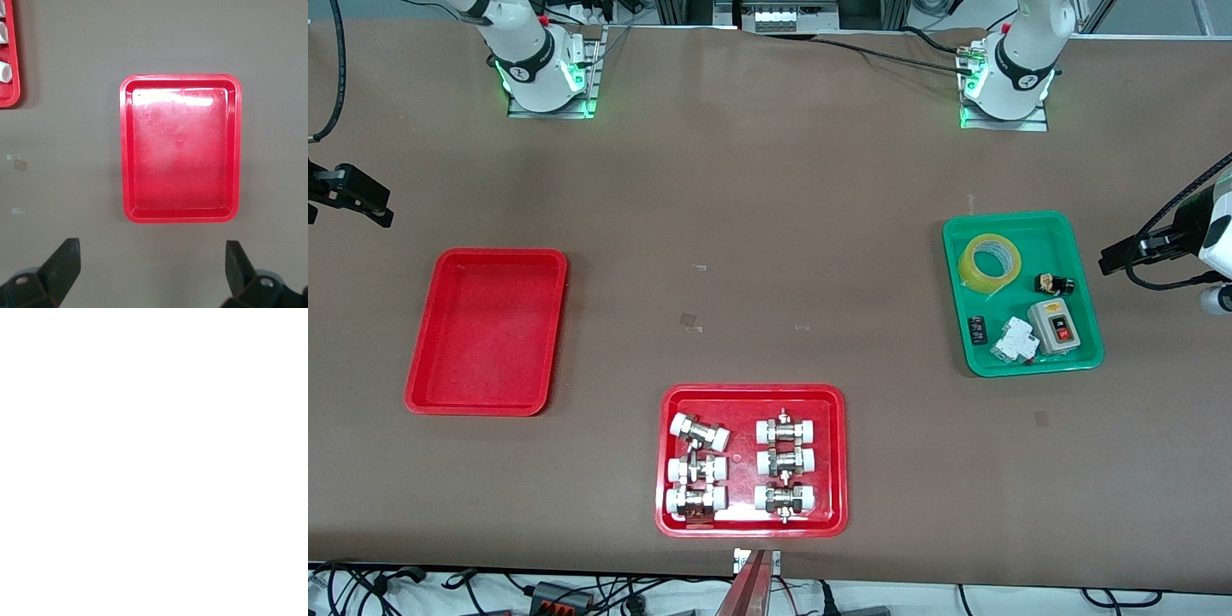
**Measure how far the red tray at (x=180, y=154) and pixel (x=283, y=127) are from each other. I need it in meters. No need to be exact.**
0.25m

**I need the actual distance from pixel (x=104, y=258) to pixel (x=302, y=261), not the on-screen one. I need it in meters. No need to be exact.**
0.49m

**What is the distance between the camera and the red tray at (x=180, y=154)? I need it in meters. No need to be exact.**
0.58m

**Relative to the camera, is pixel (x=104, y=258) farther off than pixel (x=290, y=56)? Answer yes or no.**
yes

